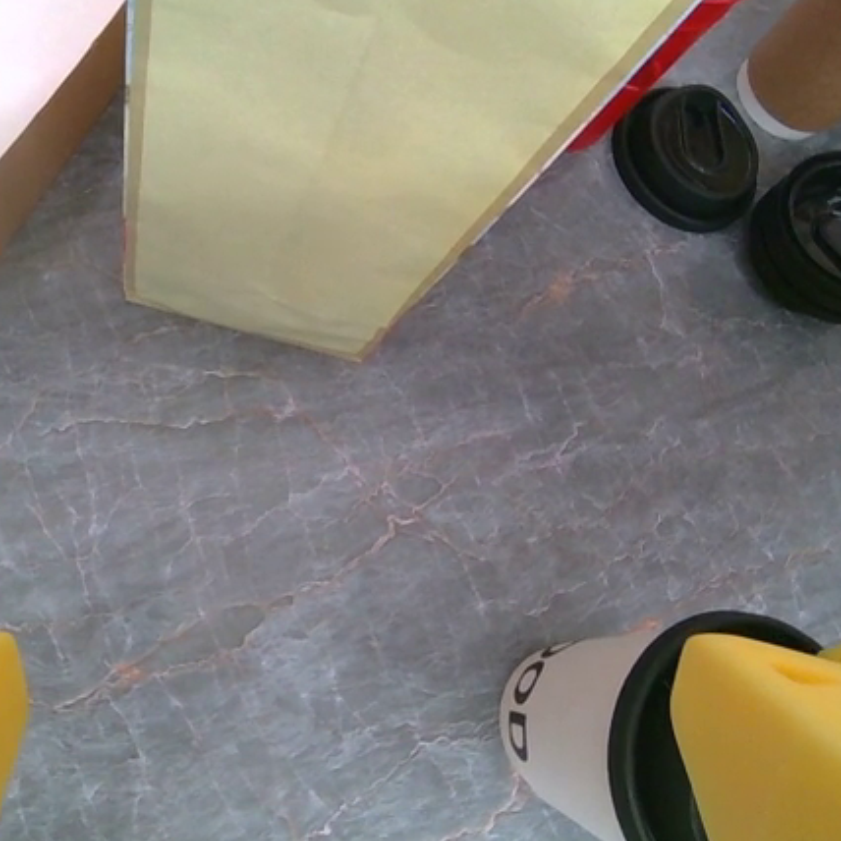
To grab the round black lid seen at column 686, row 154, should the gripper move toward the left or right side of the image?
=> Right
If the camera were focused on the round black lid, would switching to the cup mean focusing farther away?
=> No
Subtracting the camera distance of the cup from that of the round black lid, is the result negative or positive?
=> Positive
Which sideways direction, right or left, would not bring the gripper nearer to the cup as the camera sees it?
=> Left
